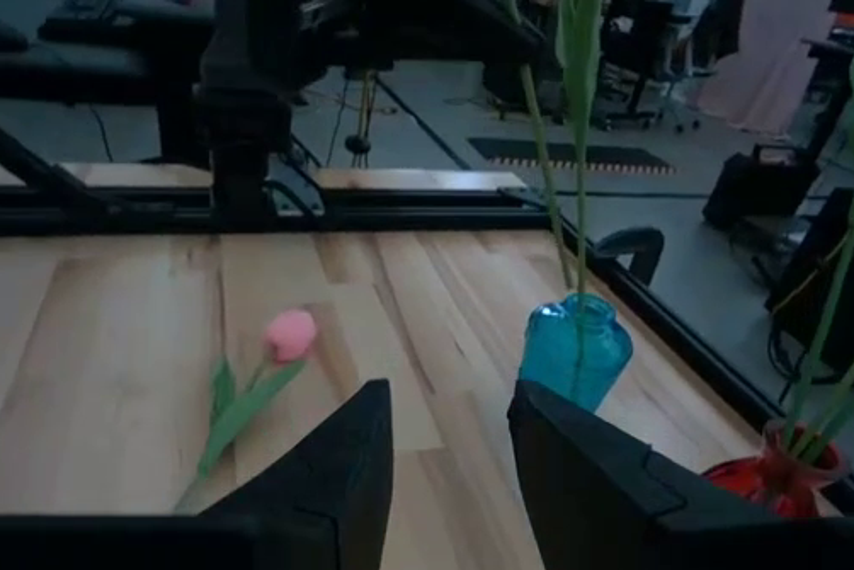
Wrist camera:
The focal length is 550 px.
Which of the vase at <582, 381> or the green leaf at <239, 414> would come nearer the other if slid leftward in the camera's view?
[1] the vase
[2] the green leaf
1
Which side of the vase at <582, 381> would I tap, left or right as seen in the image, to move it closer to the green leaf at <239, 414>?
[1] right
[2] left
1
